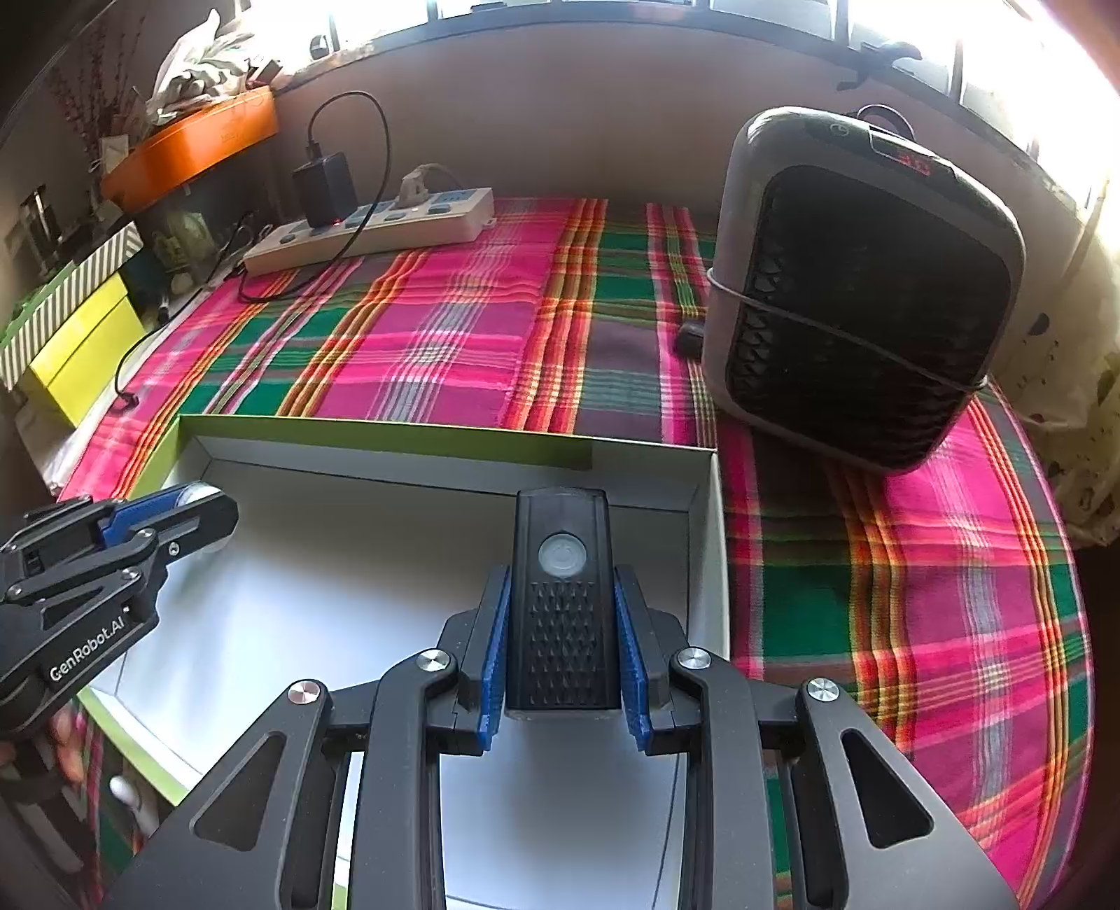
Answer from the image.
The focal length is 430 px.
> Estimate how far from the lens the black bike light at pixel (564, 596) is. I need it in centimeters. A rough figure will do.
Roughly 10 centimeters
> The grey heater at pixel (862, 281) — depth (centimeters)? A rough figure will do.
Roughly 10 centimeters
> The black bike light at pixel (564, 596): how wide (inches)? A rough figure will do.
Roughly 1 inch
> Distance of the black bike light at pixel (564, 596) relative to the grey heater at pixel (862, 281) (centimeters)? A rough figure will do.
Roughly 13 centimeters
